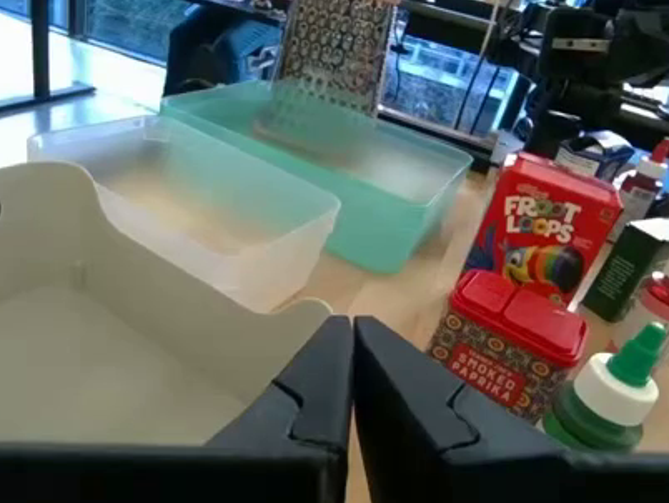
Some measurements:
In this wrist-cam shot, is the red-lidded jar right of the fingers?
yes
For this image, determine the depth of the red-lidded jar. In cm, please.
approx. 25.7 centimetres
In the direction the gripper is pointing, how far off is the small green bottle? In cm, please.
approx. 8.1 centimetres
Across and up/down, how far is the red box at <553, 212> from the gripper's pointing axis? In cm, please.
14.9 centimetres to the right, 4.0 centimetres down
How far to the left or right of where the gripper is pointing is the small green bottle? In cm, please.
11.0 centimetres to the right
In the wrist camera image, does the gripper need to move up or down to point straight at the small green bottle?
down
